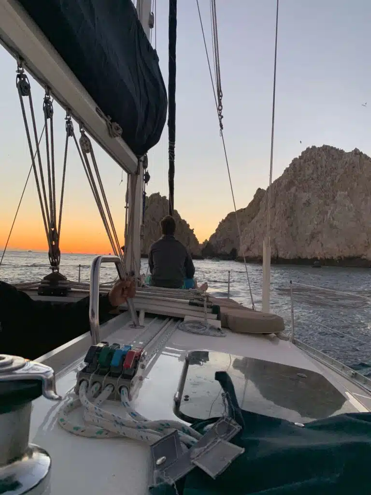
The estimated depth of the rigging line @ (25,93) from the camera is 91.7 in.
